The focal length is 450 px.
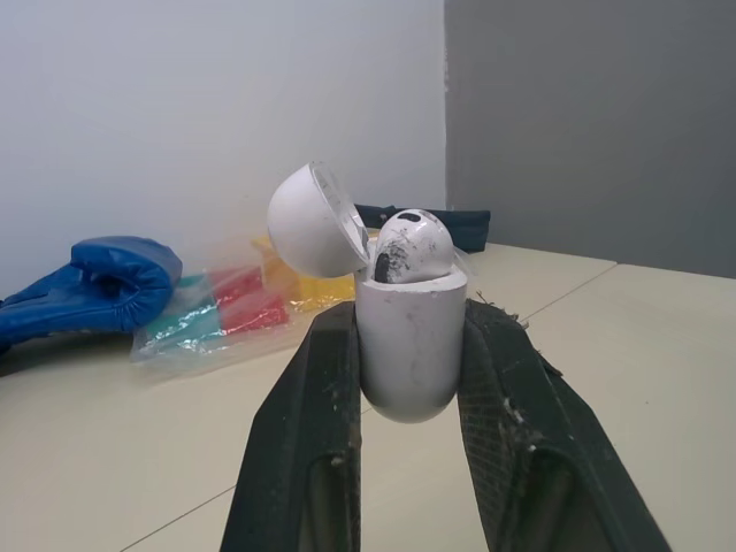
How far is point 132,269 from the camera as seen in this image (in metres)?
0.448

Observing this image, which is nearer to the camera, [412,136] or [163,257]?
[163,257]

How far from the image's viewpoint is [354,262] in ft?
0.265

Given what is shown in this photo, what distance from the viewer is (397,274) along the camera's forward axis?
0.259 feet

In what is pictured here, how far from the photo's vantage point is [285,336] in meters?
0.463

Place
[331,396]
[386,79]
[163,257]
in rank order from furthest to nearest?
1. [386,79]
2. [163,257]
3. [331,396]

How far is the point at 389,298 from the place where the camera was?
0.250 feet

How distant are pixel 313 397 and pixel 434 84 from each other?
3.052ft

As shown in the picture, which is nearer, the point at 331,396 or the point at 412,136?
the point at 331,396

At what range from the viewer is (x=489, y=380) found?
0.067 meters

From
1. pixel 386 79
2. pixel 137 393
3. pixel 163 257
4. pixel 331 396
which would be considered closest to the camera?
pixel 331 396

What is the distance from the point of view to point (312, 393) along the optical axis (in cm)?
6.5

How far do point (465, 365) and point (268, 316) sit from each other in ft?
1.375

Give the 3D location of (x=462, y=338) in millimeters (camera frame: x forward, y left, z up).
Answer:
(82, -17, -12)

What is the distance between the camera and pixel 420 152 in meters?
0.900

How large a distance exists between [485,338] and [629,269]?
67.1cm

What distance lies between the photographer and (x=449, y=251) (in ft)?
0.268

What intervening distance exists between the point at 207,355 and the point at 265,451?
15.67 inches

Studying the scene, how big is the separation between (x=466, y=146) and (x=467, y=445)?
91.1 cm

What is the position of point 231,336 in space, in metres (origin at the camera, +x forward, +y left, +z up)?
(0.452, 0.138, -0.061)

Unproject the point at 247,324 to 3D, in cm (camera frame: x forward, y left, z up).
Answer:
(46.6, 12.6, -5.1)

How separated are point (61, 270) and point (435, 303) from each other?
1.836ft

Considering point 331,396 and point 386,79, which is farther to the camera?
point 386,79
